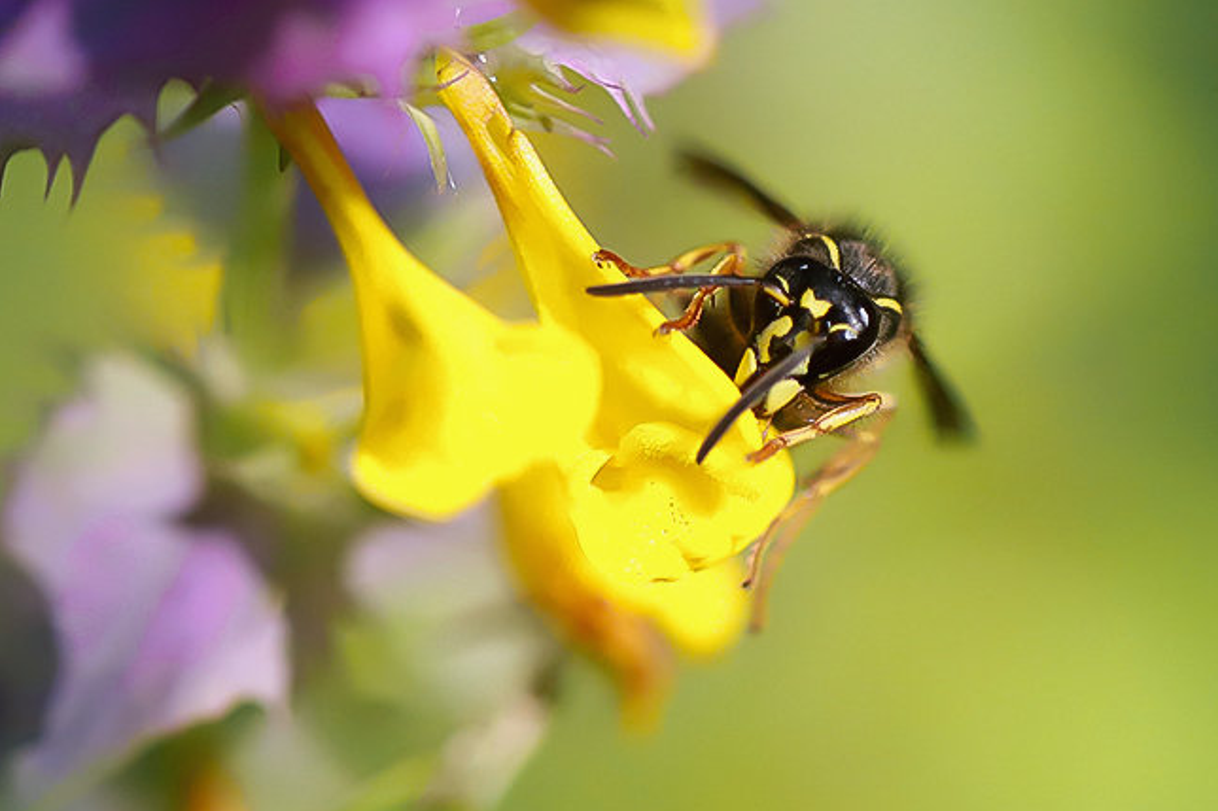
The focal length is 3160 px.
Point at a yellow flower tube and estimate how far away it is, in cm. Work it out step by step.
Pixel: (632, 431)
Endpoints: (456, 55), (710, 651)
Size in pixels = sqrt((710 - 456)^2 + (651 - 55)^2) = 648 px
Physical size ≈ 1.8 cm
Distance = focal length * physical size / size in pixels = 3160 * 1.8 / 648 = 8.8 cm
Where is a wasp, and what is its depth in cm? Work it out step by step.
Pixel: (797, 345)
Endpoints: (700, 154), (859, 465)
Size in pixels = sqrt((859 - 700)^2 + (465 - 154)^2) = 349 px
Physical size ≈ 1.1 cm
Distance = focal length * physical size / size in pixels = 3160 * 1.1 / 349 = 10.0 cm
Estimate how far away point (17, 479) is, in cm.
8.9
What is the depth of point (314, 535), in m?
0.092
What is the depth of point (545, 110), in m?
0.086
